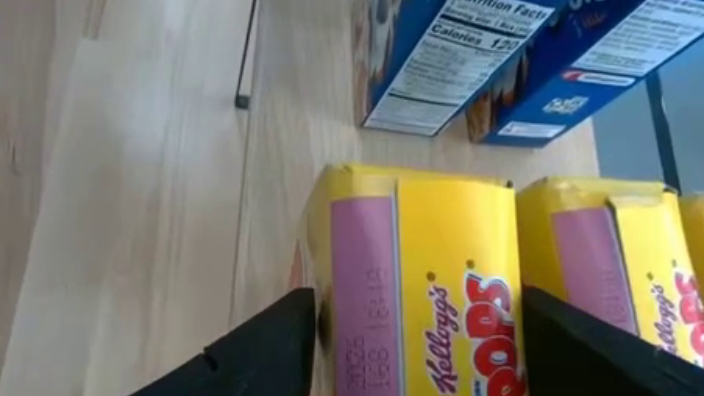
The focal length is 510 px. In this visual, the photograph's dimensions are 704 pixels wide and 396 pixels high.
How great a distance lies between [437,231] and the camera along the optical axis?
3.64 inches

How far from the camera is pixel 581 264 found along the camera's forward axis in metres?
0.105

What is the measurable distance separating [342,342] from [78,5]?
1.287ft

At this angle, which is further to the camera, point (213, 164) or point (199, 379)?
point (213, 164)

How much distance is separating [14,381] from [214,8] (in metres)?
0.300

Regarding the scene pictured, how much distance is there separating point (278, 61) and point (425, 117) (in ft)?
0.247

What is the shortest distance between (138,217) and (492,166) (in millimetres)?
235

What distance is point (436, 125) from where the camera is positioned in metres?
0.242

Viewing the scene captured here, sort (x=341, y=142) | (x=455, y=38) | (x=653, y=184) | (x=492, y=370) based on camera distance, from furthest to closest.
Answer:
1. (x=341, y=142)
2. (x=455, y=38)
3. (x=653, y=184)
4. (x=492, y=370)

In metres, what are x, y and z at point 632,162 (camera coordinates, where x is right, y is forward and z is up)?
(1.030, 1.805, 0.128)

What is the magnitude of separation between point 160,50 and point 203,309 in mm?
199

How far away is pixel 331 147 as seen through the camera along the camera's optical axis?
23.8 centimetres

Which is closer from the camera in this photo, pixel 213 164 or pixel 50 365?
pixel 50 365

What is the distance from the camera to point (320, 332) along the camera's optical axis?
10.3 centimetres

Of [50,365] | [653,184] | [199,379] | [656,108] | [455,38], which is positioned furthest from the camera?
[656,108]

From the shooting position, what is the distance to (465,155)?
259 millimetres

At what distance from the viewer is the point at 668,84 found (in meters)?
2.017

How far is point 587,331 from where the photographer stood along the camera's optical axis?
0.078 m

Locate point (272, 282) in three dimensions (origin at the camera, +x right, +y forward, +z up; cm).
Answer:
(-3.3, 20.9, -3.5)

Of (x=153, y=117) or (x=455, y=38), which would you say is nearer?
(x=455, y=38)

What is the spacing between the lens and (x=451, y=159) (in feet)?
0.839

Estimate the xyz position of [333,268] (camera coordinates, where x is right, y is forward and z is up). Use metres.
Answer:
(-0.003, 0.094, -0.013)
